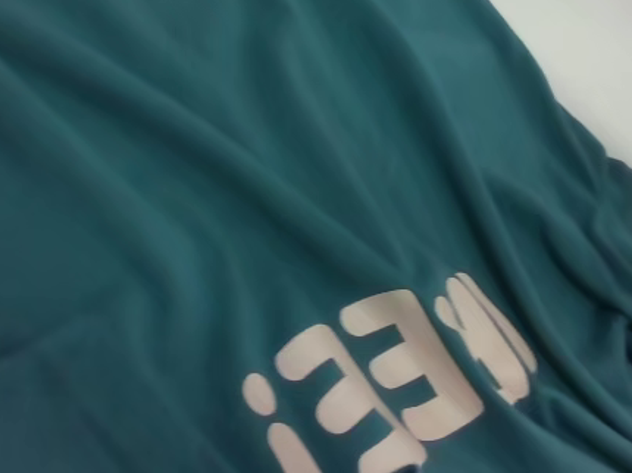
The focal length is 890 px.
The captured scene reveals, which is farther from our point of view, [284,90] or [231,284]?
[284,90]

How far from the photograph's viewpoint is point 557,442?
12.83 inches

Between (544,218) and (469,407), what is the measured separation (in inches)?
4.69

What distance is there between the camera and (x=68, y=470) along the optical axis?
0.227 meters

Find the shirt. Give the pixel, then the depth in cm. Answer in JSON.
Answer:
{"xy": [83, 132], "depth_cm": 30.0}

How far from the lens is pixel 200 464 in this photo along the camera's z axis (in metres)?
0.252

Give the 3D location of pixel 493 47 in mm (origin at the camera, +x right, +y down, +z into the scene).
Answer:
(94, -101, 486)

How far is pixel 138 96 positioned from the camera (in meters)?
0.316

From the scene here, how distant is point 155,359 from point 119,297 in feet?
0.072

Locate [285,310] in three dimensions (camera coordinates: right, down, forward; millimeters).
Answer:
(-10, 25, 305)

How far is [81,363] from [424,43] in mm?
270

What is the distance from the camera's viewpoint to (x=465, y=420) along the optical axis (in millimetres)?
317

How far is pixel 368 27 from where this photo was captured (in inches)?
16.56

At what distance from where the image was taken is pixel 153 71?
1.089ft

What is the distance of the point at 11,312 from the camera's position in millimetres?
247

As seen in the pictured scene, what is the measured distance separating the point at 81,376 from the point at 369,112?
0.197 meters

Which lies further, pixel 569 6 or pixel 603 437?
pixel 569 6

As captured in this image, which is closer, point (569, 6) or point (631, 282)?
point (631, 282)
